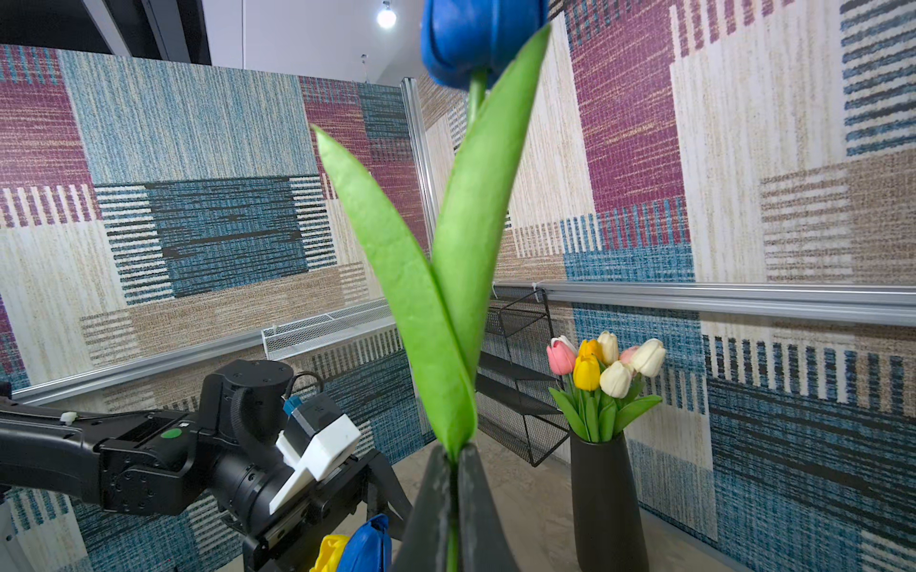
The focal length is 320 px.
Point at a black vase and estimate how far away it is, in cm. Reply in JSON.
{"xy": [606, 505], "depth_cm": 43.9}
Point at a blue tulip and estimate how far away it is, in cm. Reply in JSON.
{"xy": [475, 34], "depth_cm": 8.1}
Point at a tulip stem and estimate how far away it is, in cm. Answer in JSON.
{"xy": [478, 78], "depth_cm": 8.7}
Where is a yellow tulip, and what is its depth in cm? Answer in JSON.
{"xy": [587, 374], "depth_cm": 41.8}
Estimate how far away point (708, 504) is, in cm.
50.7
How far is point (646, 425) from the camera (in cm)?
56.8
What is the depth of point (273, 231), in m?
0.742
